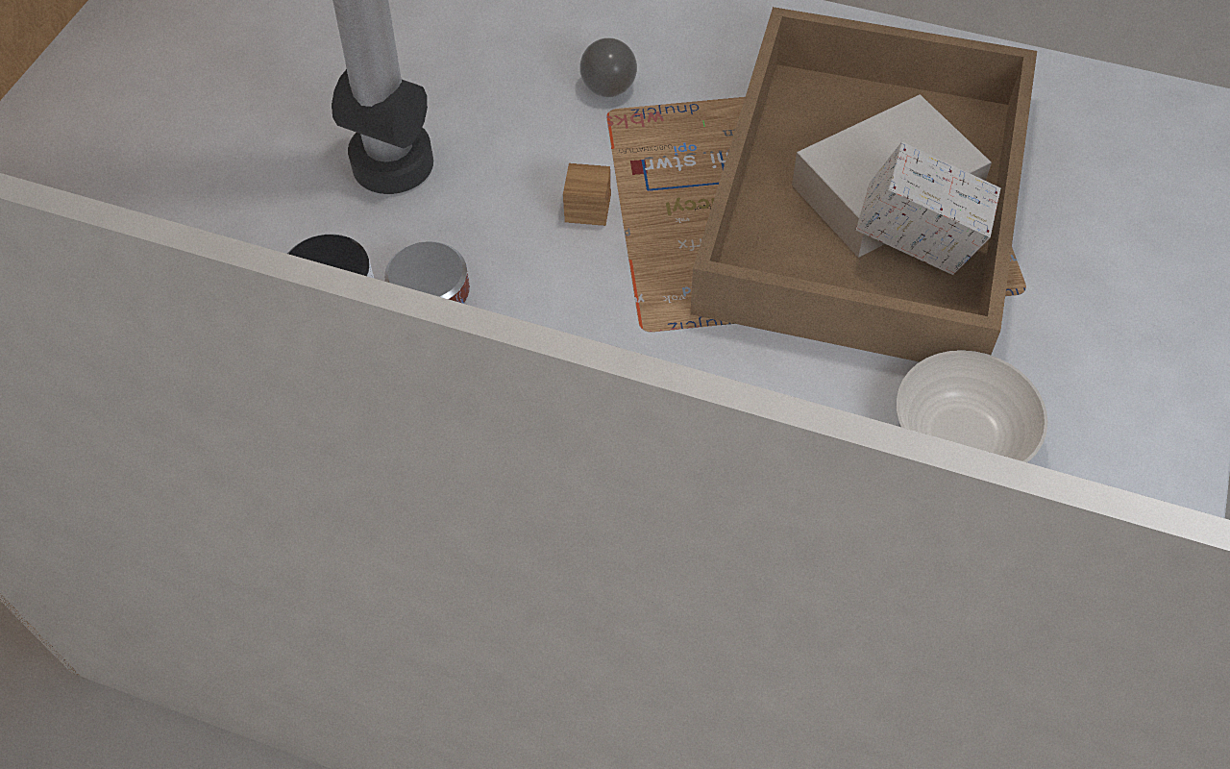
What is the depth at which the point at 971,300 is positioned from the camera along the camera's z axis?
1.33 meters

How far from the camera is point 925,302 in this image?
1.33 metres

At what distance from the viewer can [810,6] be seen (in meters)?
1.59

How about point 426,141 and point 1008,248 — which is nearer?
point 1008,248

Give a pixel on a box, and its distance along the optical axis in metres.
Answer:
[928, 209], 1.252 metres

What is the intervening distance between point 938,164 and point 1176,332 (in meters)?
0.30

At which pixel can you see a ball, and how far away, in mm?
[608,67], 1456 mm

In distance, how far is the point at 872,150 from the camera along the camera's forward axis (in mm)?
1376

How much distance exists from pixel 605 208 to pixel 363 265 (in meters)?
0.39

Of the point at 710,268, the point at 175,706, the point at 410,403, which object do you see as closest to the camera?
the point at 410,403

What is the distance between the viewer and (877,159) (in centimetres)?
136.9

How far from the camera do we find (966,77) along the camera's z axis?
1471 mm

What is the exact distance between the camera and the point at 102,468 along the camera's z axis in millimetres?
1235

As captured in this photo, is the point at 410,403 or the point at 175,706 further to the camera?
the point at 175,706

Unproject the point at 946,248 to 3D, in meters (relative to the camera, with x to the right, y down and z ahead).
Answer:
(0.333, -0.137, 1.291)

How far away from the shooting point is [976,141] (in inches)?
57.26

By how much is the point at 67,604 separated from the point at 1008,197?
1.29m

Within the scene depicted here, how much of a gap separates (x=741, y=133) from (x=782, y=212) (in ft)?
0.33

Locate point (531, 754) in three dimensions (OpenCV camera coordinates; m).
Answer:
(-0.098, 0.436, 1.515)
